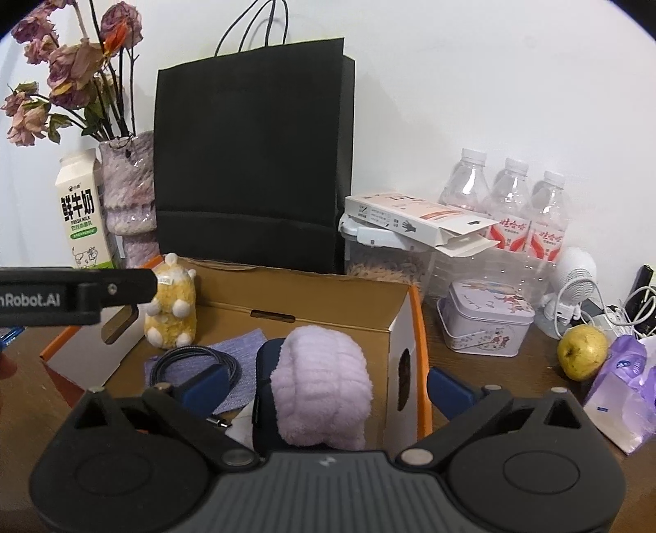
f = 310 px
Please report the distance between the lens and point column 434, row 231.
About 26.7 cm from the camera.

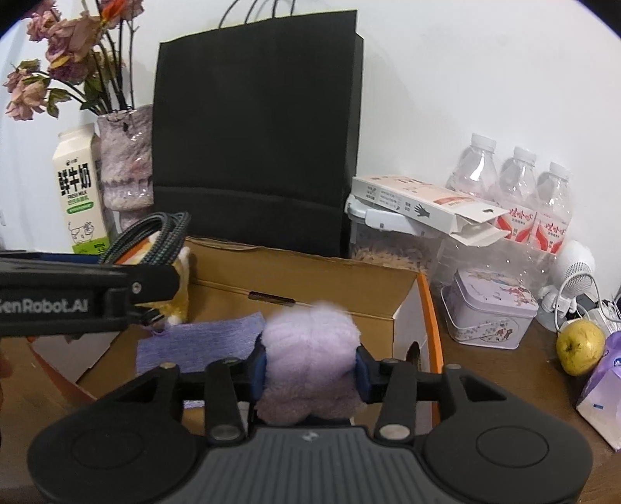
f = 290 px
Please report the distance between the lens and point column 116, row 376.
About 22.2 cm from the camera.

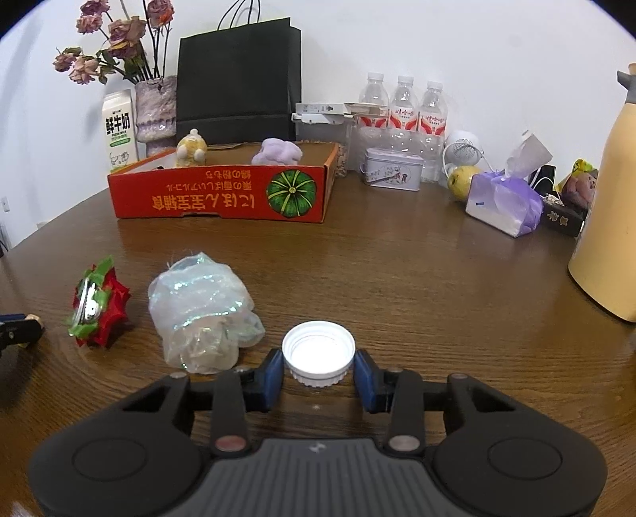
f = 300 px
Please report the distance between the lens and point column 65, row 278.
About 24.1 cm from the camera.

